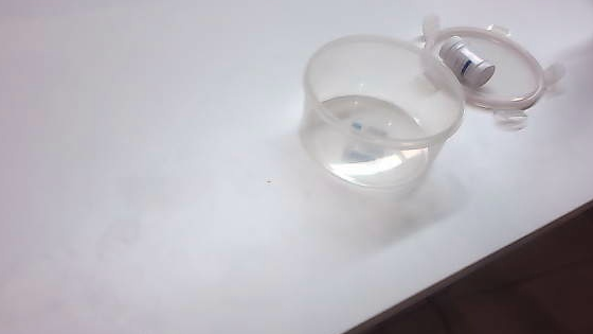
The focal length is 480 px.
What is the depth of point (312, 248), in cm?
41.3
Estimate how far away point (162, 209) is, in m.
0.417
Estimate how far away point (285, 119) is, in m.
0.509
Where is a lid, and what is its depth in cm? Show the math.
Position in the image: (523, 87)
Endpoints: (423, 23), (537, 99)
Size in pixels = sqrt((537 - 423)^2 + (99 - 23)^2) = 137 px
True size ≈ 18.2 cm
Distance = focal length * true size / size in pixels = 480 * 18.2 / 137 = 63.8 cm
